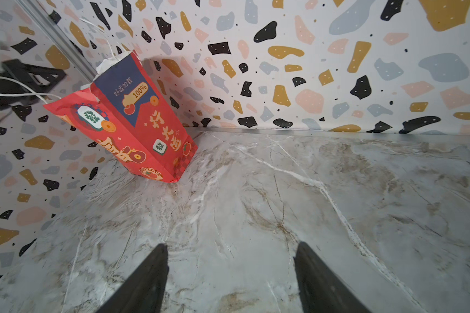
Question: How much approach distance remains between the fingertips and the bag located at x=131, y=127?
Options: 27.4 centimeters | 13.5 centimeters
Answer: 27.4 centimeters

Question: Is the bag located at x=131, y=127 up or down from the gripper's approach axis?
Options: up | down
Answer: down

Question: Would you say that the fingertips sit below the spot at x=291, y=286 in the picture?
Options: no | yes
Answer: no

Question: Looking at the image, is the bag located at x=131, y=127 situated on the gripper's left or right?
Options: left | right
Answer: left

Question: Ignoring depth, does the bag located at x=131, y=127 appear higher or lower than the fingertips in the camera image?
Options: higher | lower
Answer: higher

